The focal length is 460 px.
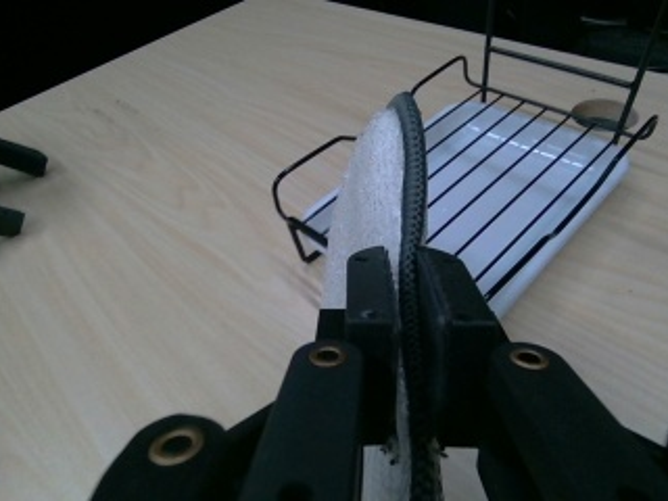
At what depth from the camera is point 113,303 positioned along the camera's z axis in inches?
12.02

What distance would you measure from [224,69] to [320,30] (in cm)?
12.6

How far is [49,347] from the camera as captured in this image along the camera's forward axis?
29.0 cm

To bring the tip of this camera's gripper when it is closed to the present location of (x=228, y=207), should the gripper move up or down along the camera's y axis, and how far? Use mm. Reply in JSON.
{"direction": "up", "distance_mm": 39}

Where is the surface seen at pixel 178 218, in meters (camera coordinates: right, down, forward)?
(-0.118, -0.025, 0.351)

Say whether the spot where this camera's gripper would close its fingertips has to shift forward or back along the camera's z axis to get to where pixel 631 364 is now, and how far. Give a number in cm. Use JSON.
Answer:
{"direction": "forward", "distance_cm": 10.3}

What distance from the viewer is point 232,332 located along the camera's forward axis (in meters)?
0.272

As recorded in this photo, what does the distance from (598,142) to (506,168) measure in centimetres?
6.0

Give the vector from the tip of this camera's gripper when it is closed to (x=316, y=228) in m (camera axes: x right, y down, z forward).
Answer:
(-0.025, -0.020, 0.172)

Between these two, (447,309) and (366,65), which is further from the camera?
(366,65)

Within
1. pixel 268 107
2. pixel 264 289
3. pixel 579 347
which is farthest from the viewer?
pixel 268 107

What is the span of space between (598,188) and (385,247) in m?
0.197

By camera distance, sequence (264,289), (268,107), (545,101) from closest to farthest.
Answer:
1. (264,289)
2. (545,101)
3. (268,107)

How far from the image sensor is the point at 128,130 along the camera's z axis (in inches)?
17.96

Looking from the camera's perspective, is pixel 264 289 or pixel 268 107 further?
pixel 268 107

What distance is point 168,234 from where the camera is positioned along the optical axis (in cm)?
33.9

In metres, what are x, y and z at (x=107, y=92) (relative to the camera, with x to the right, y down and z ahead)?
(-0.256, -0.179, 0.525)

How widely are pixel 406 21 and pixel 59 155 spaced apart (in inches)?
15.59

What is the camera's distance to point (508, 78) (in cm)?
40.4

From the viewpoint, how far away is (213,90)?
483 mm

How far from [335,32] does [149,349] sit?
16.63 inches

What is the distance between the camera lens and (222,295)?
0.960ft

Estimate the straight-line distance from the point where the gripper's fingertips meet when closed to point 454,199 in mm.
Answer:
208

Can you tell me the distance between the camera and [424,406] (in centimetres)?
8.2

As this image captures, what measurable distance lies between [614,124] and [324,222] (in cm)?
23.8

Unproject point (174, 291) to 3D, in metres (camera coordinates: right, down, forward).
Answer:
(-0.104, 0.027, 0.303)
